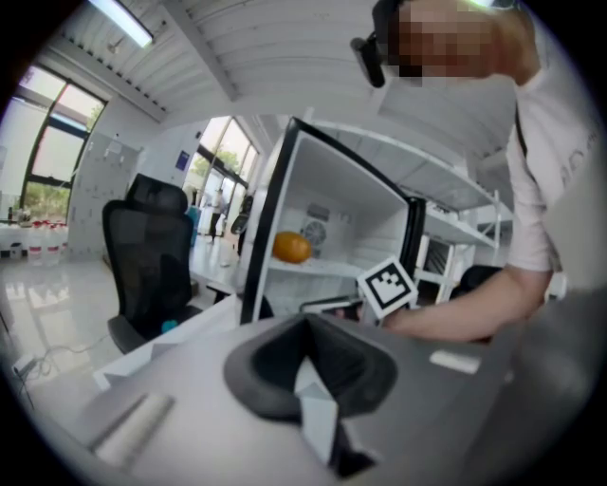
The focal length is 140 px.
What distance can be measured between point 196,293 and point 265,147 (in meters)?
6.17

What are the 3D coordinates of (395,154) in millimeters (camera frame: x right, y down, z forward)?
(696, -680, 884)

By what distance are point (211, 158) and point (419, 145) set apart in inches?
196.76

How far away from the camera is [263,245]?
213 millimetres

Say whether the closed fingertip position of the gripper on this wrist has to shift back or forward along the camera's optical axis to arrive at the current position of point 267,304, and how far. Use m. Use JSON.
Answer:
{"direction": "forward", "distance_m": 0.238}

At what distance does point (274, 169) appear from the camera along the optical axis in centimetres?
20.6

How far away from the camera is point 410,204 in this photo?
37.8 centimetres

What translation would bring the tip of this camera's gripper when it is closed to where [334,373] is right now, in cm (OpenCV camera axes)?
(1.0, 2.6, -4.2)

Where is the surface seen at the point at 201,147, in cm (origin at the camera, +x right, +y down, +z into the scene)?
(-283.3, -261.4, 297.5)

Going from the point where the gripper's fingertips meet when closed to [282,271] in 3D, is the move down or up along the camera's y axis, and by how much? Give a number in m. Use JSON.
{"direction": "down", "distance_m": 0.040}

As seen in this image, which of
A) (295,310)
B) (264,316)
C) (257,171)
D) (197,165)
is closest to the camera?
(264,316)

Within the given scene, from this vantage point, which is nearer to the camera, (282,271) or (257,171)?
(282,271)

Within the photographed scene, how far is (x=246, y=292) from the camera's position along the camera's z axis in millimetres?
209

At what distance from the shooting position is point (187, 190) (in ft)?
9.21

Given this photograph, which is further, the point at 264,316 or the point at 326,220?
the point at 326,220

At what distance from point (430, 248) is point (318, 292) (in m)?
3.91

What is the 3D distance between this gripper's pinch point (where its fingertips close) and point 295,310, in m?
0.35

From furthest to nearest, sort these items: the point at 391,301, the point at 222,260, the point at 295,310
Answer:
the point at 222,260
the point at 295,310
the point at 391,301

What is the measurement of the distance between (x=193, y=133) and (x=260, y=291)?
4409 millimetres

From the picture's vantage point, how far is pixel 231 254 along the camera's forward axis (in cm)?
296.7

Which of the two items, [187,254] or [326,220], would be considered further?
[187,254]

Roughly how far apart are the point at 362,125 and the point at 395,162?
94.2 cm

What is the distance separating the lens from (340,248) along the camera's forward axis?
0.54m

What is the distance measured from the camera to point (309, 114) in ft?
2.67

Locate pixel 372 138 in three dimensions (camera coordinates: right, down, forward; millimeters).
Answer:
(461, -721, 800)

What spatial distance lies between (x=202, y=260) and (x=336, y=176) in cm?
254.5

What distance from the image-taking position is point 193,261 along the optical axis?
189.1cm
